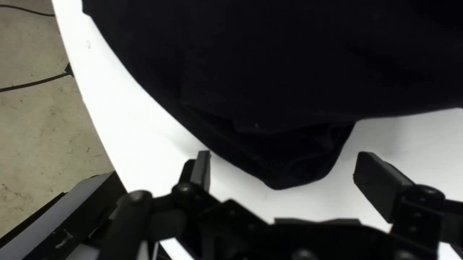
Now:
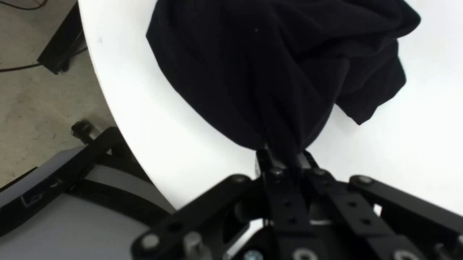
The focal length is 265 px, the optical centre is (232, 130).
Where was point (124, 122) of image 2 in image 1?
[134, 184]
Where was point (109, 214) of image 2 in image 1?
out of view
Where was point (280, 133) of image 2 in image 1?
moved
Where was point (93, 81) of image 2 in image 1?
hidden
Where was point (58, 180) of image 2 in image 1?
[67, 234]
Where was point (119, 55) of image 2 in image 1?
[119, 72]
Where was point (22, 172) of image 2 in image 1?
[60, 187]
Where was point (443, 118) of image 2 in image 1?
out of view
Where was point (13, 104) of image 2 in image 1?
[46, 118]
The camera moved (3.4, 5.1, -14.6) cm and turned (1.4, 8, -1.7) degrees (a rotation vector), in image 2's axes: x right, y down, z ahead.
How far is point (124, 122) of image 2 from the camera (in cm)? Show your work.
Match in image 1: (134, 184)
Lens distortion: small
Corrected for the turn = (134, 184) rotated by (-1.4, -8, 1.7) degrees = (87, 191)
Disparity in y = 191 - 122 = 69 px
Pixels from centre = 191 - 130 = 61 px
Depth = (focal length · move down - pixels from centre · move ahead) / disparity = (265 · 5.1 - 61 · (-14.6)) / 69 = (1351.5 - (-890.6)) / 69 = 2242.1 / 69 = 32.5 cm
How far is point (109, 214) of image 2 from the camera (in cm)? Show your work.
Match in image 1: out of view, so can't triangulate
Estimated depth ≈ 49.0 cm
